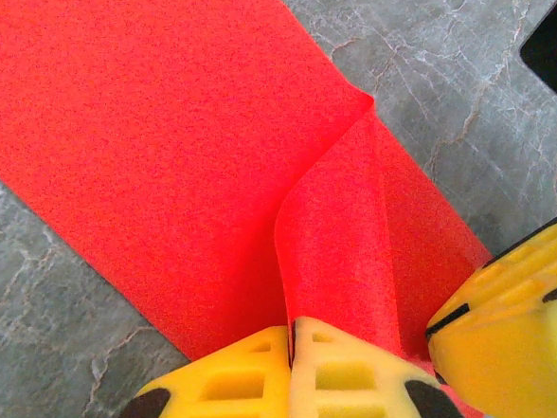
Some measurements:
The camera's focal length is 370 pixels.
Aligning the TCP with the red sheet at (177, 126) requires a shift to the left.
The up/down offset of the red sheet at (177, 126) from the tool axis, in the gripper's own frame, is 0.047 m up.
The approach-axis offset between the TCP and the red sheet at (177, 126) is 0.027 m.
